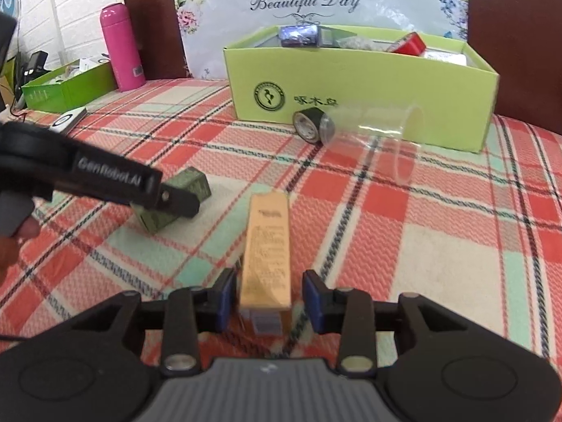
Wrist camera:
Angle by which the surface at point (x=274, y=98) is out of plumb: 2 deg
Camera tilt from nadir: 48 deg
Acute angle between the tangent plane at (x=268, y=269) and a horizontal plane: 2 deg
